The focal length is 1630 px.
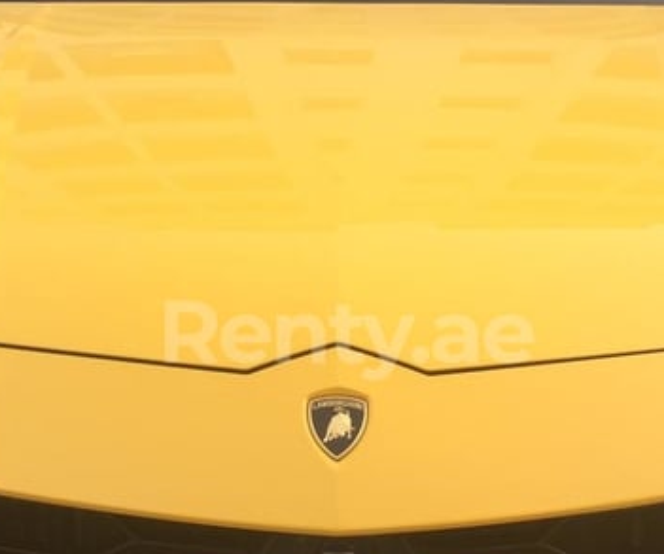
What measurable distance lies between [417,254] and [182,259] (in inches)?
11.4

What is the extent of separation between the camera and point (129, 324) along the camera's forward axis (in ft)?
6.35

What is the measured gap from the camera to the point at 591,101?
98.1 inches

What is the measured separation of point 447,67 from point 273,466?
1.04 m

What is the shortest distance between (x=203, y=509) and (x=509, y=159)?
722 millimetres

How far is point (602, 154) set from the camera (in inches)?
89.6

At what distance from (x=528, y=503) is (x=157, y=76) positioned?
1.12 metres

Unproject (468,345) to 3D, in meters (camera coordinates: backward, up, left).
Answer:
(-1.90, -0.08, -0.16)

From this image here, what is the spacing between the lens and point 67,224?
211 cm

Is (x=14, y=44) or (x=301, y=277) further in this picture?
(x=14, y=44)

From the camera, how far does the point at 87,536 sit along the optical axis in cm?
188

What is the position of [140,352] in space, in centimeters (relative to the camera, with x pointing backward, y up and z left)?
(-191, -9, 22)

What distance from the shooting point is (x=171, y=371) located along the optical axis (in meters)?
1.89

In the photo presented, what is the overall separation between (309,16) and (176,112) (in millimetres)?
657

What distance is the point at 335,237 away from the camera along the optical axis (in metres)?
2.04

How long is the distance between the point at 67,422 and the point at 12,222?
37cm

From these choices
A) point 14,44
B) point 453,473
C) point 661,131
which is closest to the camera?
point 453,473

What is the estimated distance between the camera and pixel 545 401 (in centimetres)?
186

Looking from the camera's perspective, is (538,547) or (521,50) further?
(521,50)

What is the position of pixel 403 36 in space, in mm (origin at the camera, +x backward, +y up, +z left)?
(-2869, 420, -126)

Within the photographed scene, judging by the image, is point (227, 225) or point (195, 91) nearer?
point (227, 225)

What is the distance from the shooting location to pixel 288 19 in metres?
3.00

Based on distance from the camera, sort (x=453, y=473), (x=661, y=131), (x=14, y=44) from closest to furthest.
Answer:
(x=453, y=473)
(x=661, y=131)
(x=14, y=44)
